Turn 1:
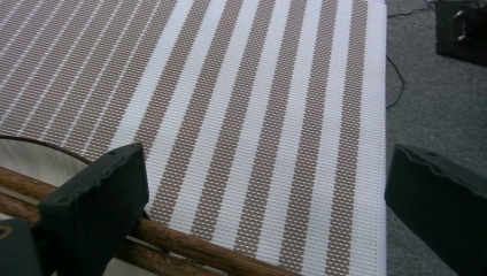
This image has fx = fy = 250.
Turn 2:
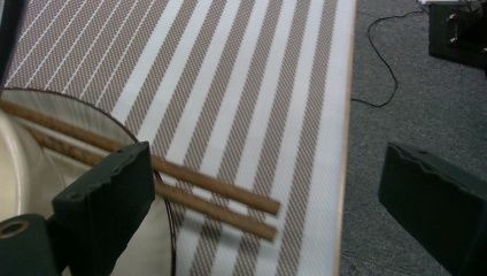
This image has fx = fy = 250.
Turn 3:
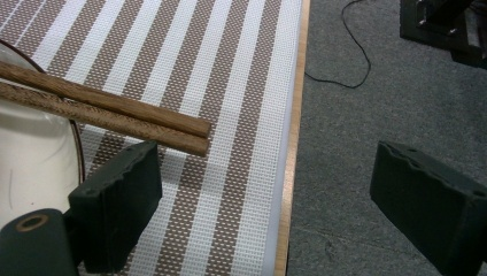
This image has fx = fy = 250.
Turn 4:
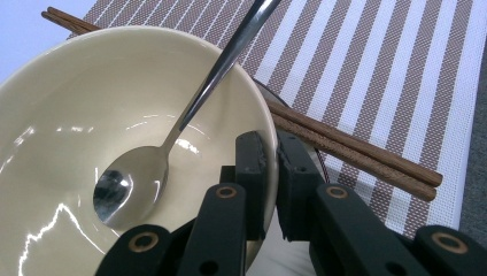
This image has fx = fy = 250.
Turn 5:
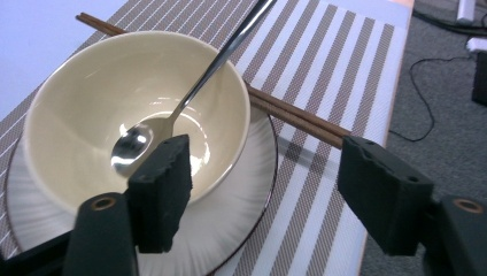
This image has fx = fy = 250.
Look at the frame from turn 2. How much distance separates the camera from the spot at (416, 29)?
108.4 centimeters
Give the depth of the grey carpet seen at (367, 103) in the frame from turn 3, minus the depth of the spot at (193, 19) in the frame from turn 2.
72.5 centimeters
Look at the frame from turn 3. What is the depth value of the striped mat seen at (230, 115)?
14.4 centimeters
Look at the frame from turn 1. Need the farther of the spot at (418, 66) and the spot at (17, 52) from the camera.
The spot at (418, 66)
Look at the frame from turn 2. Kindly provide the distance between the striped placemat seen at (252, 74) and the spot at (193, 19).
6.9 centimeters
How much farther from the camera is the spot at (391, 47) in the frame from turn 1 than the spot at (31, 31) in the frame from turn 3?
85.4 centimeters
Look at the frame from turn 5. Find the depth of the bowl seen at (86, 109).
17.8 centimeters
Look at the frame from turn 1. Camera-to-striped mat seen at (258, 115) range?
14.8 centimeters
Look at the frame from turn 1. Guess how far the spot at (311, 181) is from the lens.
13.6 centimeters
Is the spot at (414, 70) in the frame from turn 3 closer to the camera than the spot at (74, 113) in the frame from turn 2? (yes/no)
No
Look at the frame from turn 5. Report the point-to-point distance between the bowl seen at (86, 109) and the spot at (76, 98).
1.0 centimeters
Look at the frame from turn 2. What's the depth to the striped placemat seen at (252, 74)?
18.2 centimeters
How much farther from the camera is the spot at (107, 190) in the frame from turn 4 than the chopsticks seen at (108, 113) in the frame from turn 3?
3.0 centimeters
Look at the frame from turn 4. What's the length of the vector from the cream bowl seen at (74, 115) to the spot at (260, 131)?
9.3 centimeters
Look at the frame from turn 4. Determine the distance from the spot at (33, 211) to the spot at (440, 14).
30.0 centimeters
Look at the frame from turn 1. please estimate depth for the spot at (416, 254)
72.5 centimeters
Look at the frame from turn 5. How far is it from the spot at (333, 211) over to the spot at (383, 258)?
75.7 centimeters
